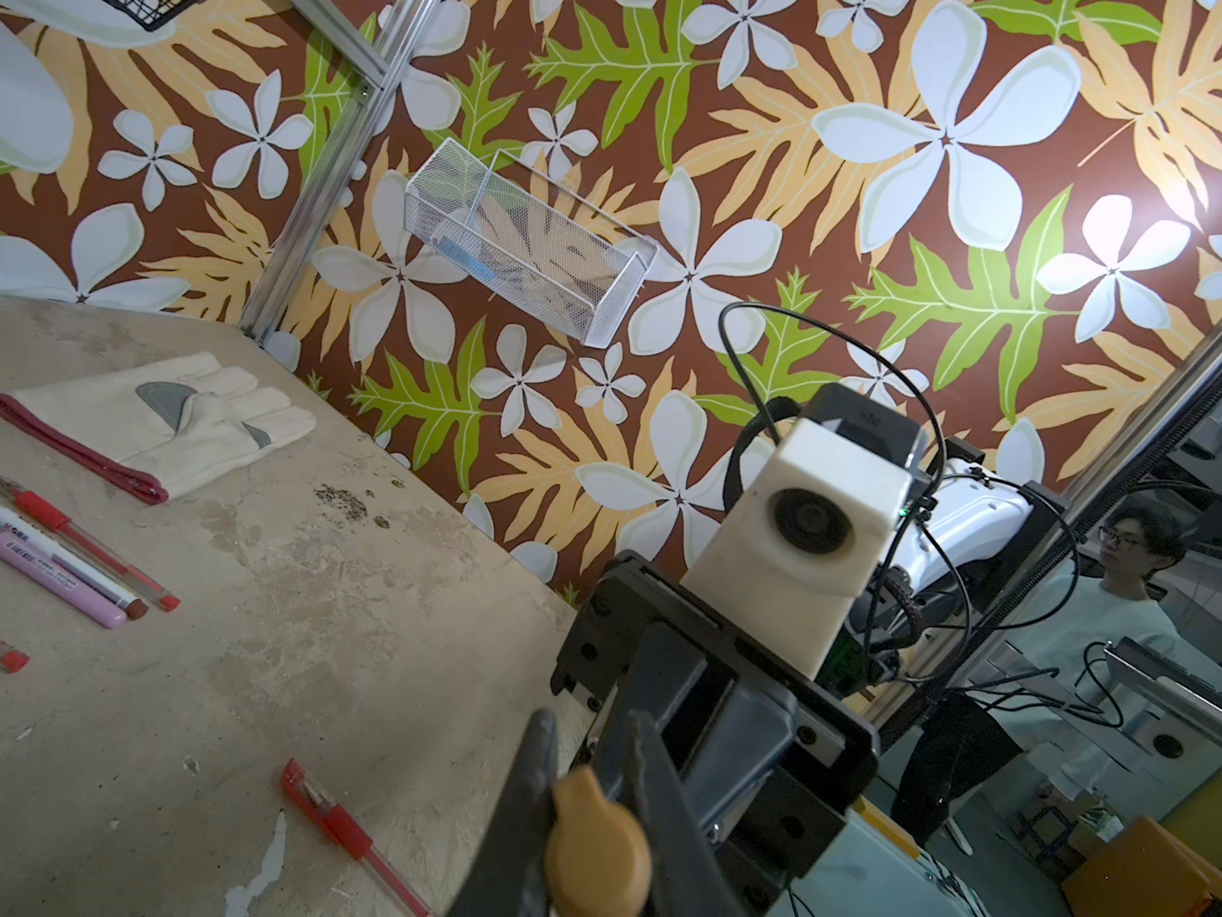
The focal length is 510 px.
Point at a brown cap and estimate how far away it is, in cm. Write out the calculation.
Location: (599, 857)
Edges: (548, 841), (646, 841)
Size in pixels = 646 - 548 = 98 px
Actual size ≈ 1.2 cm
Depth = focal length * actual size / size in pixels = 510 * 1.2 / 98 = 6.2 cm
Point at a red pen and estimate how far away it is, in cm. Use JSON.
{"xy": [53, 520], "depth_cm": 32.4}
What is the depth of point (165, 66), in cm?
50.8
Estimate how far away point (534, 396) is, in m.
0.730
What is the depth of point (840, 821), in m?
0.154
